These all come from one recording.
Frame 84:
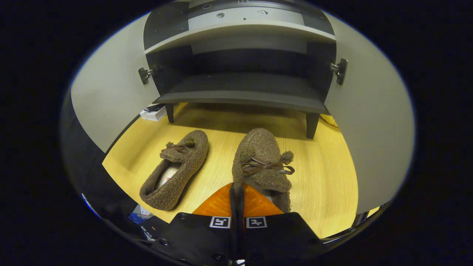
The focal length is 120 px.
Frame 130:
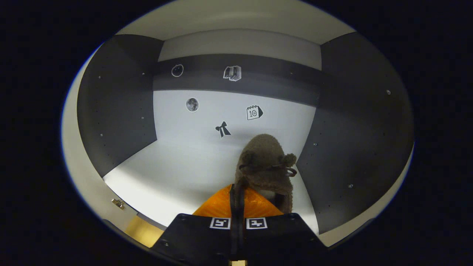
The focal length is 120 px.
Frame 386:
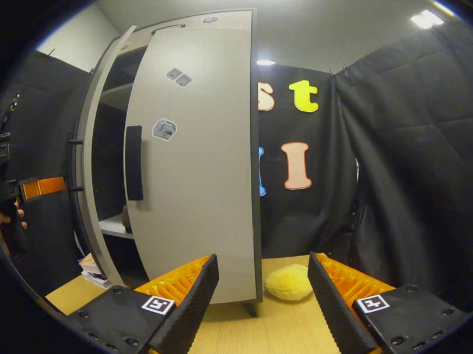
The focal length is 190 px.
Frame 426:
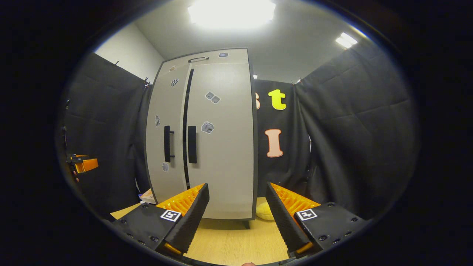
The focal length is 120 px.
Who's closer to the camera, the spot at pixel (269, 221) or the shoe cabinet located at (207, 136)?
The shoe cabinet located at (207, 136).
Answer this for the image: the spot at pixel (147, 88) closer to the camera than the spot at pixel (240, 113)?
No.
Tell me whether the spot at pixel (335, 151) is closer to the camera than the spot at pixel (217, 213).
No.
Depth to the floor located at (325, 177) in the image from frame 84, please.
About 0.208 metres.
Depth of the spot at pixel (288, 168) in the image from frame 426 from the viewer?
About 1.089 metres.
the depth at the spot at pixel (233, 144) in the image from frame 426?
About 0.423 metres.
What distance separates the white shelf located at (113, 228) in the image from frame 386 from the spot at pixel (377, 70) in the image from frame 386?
About 1.372 metres.
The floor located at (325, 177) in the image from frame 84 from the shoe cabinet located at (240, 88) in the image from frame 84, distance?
About 0.325 metres.
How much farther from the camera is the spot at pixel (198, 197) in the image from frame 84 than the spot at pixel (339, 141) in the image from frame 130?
0.045 metres.
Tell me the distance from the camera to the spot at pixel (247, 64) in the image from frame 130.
About 0.246 metres.
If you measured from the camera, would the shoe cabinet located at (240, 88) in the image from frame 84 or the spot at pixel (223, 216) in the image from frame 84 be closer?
The spot at pixel (223, 216) in the image from frame 84.
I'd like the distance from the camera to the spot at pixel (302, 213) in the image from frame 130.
About 0.161 metres.
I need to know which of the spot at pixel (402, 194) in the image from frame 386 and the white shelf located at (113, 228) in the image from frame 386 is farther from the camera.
The spot at pixel (402, 194) in the image from frame 386.
